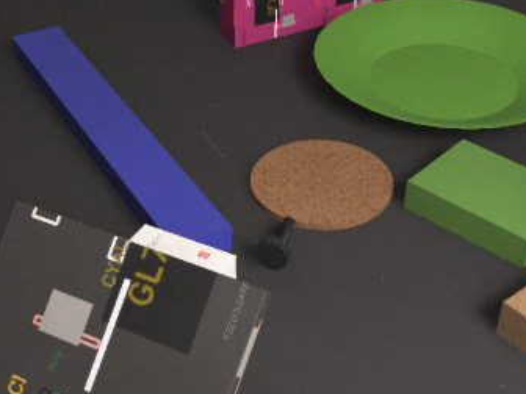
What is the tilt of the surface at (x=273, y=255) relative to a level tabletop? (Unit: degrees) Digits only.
89

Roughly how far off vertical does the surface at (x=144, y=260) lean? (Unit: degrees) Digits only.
46

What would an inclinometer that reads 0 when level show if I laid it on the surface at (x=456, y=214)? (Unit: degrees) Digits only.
89

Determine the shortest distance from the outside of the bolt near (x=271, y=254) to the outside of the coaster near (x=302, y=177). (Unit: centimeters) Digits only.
0.9

